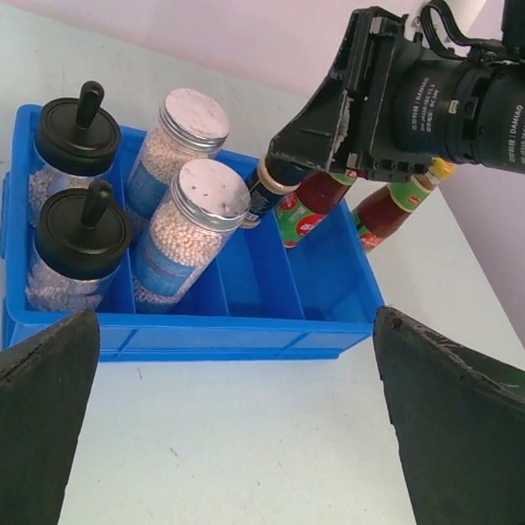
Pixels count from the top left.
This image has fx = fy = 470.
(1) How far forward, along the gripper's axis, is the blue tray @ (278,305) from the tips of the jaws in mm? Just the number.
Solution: 190
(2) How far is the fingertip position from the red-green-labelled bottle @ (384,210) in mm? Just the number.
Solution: 410
